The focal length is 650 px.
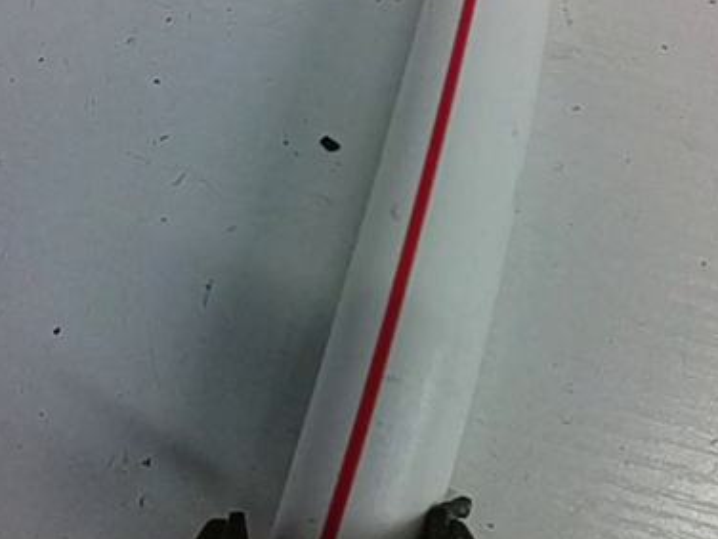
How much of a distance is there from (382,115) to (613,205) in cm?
5.0

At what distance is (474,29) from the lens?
0.12 m

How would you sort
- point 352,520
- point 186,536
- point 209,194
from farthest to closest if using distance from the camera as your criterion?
point 209,194 → point 186,536 → point 352,520

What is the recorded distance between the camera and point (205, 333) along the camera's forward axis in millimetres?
127

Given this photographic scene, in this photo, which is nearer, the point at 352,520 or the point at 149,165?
the point at 352,520

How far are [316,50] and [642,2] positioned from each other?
0.242 feet

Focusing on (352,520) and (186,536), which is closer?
(352,520)

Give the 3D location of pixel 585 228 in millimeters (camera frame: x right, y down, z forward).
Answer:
(41, -7, 113)

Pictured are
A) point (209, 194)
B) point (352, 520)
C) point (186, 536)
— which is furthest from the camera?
point (209, 194)

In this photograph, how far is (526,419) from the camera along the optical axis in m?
0.11

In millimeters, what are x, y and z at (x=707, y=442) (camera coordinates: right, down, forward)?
(59, 30, 98)

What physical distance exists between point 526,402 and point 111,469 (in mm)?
83

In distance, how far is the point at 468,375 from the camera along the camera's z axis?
0.360ft

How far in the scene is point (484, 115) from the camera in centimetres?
11.9

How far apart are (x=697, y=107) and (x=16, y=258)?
0.16 meters

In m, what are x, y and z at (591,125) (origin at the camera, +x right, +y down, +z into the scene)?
(0.045, -0.027, 0.118)

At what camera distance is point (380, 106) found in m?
0.13

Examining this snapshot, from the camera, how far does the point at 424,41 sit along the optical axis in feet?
0.42

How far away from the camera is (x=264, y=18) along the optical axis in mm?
148

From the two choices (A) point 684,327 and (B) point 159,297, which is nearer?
(A) point 684,327

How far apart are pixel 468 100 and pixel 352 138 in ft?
0.09

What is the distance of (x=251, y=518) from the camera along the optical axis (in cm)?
11.4

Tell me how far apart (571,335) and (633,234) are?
22mm
